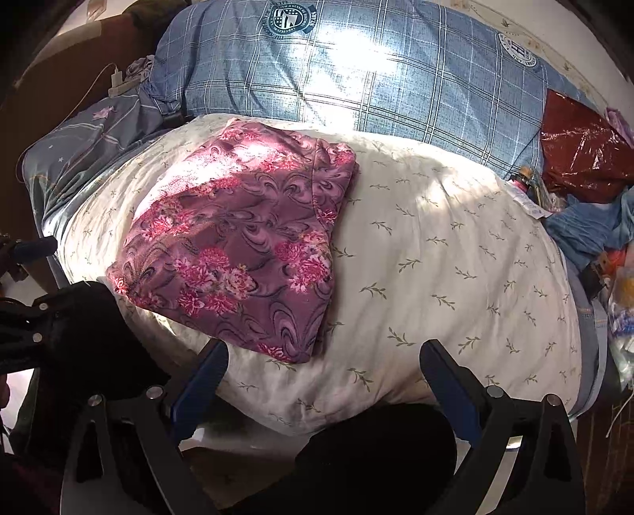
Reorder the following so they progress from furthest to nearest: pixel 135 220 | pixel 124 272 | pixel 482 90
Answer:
1. pixel 482 90
2. pixel 135 220
3. pixel 124 272

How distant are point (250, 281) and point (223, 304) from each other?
2.7 cm

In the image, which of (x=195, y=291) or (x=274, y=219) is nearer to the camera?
(x=195, y=291)

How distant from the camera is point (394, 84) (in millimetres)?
402

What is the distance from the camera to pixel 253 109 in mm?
498

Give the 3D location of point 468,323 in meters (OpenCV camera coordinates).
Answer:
(0.141, 0.051, 0.199)

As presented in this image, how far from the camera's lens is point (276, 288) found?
0.182 metres

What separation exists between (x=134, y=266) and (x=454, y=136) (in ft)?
1.983

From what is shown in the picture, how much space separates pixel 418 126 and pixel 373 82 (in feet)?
0.464

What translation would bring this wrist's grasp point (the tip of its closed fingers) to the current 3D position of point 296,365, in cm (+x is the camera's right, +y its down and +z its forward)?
(-2.1, 4.3, 6.3)

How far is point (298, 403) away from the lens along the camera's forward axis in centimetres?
19.7

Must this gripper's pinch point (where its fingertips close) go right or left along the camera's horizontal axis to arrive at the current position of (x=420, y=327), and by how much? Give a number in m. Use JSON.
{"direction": "right", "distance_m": 0.086}

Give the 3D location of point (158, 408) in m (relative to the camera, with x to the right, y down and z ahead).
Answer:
(-0.050, 0.042, 0.053)

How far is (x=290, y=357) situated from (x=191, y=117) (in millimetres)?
699

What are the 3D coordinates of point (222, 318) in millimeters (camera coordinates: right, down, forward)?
(-73, 35, 167)

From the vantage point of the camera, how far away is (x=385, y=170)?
330 millimetres

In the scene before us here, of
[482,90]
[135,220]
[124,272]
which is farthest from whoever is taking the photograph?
[482,90]

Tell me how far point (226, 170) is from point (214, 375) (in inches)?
8.77

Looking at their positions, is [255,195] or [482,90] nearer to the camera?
[255,195]

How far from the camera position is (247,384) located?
20.3cm

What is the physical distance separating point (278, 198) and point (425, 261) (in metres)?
0.158

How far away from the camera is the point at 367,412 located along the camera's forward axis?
195mm

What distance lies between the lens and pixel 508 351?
0.186 meters

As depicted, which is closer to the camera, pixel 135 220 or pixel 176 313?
pixel 176 313

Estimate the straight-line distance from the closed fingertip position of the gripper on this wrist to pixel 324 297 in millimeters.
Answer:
50

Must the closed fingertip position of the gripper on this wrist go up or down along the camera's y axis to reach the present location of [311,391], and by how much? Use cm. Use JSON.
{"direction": "down", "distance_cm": 6.8}

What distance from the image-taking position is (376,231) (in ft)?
0.819
